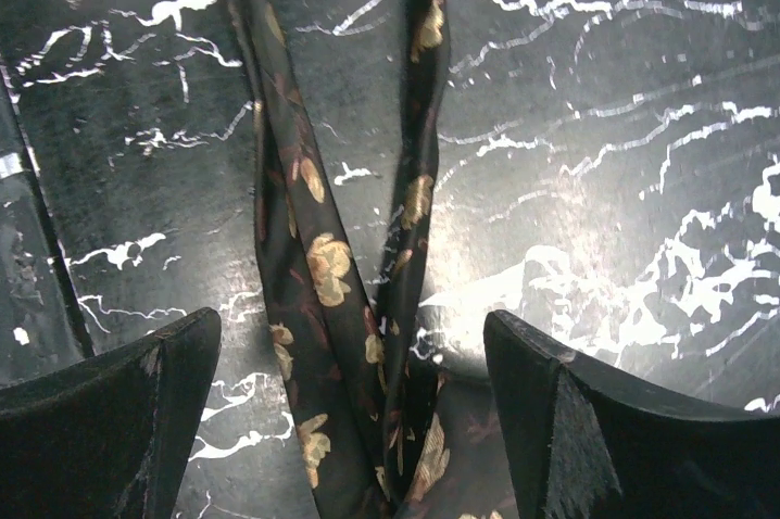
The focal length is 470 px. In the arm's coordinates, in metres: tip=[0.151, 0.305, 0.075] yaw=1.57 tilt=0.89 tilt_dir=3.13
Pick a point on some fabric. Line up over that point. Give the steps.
Fabric: pixel (398, 420)
Spot straight below the gripper: (351, 305)
Error right in the picture ≈ 0.020 m
Error up in the picture ≈ -0.050 m
Picture right, in the arm's axes = (cos(yaw), sin(yaw)) = (cos(1.57), sin(1.57)) = (0.001, 1.000)
Picture up, in the arm's axes = (-sin(yaw), cos(yaw)) = (-1.000, 0.001)
Move = error right × picture right + error up × picture up = 0.020 × (0.001, 1.000) + (-0.050) × (-1.000, 0.001) = (0.050, 0.020) m
Target = tip + move = (0.151, 0.305) + (0.050, 0.020) = (0.201, 0.325) m
Distance to move = √(0.050² + 0.020²) = 0.054 m
Lined up to begin with (within 0.02 m)? 0.054 ≥ 0.02, so no
